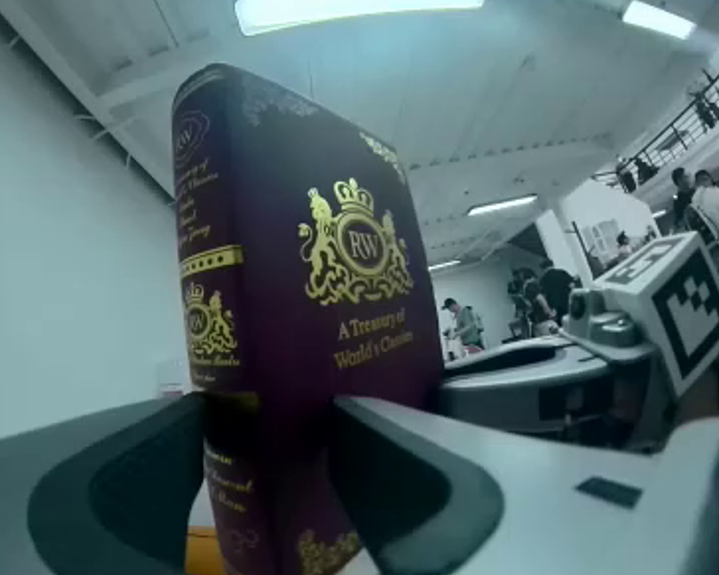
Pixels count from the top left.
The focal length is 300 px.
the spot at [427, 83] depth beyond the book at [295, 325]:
6.3 feet
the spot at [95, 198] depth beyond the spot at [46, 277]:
1.2 feet
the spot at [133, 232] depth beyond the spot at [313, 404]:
4.7 feet
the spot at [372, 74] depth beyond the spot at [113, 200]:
1.4 feet
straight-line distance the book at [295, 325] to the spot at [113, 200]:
6.4 feet
